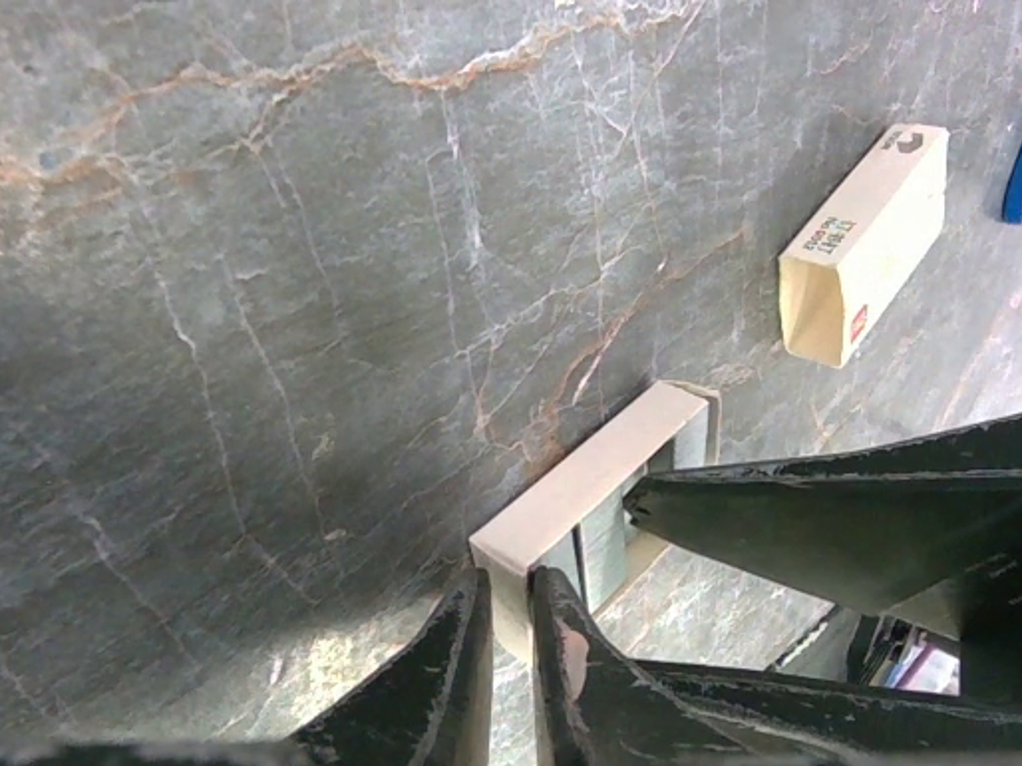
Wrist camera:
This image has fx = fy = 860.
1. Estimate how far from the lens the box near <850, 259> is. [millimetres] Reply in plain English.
The distance from the camera to the box near <850, 259> is 189 mm.
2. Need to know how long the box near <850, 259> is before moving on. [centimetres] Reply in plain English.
The object referred to as the box near <850, 259> is roughly 6.2 cm long.
